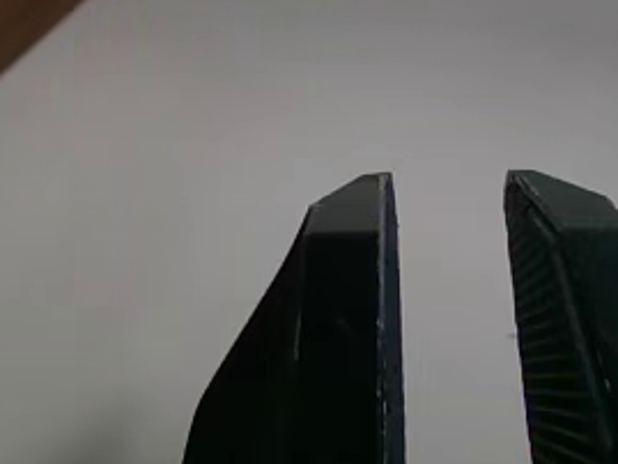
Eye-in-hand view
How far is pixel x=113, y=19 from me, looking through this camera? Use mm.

209

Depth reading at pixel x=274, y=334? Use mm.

74

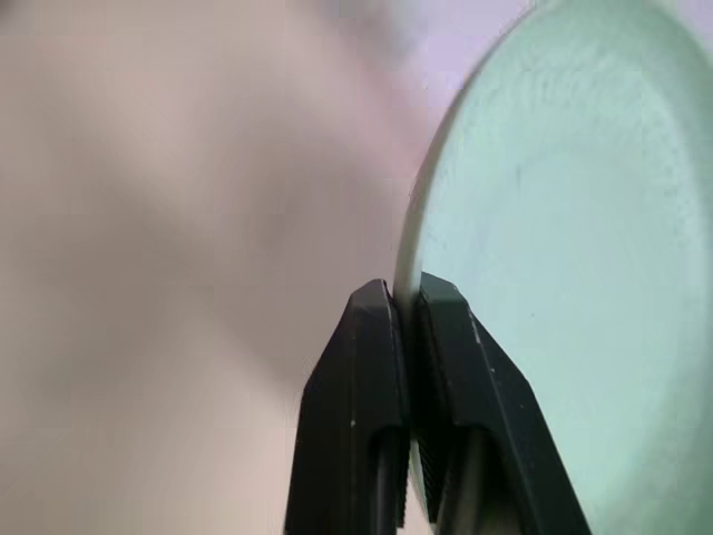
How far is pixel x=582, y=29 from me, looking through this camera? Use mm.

127

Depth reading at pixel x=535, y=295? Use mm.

133

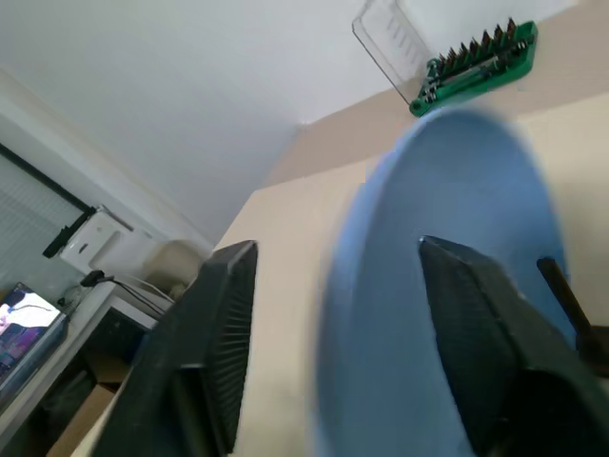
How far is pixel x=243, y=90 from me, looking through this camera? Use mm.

834

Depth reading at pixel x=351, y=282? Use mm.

98

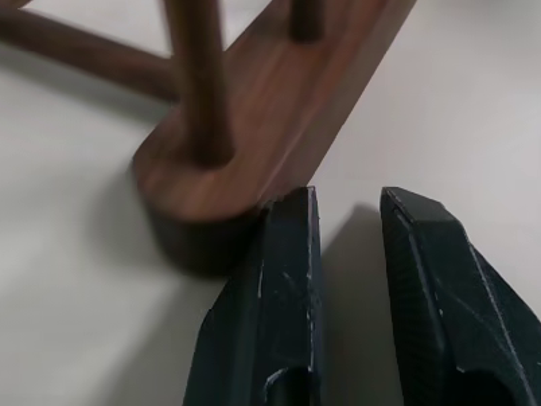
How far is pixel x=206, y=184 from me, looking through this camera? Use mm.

88

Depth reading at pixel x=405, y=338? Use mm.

77

